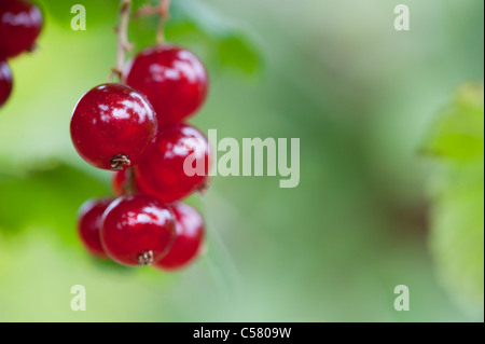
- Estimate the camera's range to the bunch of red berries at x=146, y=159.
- 12 cm
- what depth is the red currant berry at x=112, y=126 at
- 11 cm
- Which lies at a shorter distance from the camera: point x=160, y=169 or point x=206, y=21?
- point x=160, y=169
